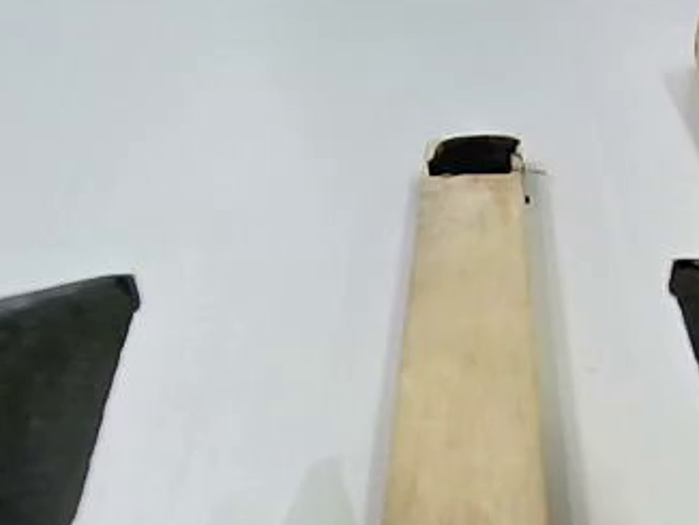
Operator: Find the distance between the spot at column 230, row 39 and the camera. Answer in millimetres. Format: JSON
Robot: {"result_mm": 323}
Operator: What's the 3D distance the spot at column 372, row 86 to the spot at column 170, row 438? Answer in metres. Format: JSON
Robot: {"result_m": 0.167}
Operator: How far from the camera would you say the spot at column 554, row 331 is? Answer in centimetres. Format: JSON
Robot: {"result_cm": 16.0}
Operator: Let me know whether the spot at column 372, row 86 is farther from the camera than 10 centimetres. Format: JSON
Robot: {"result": true}
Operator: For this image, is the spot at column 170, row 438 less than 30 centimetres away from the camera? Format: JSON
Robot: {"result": true}
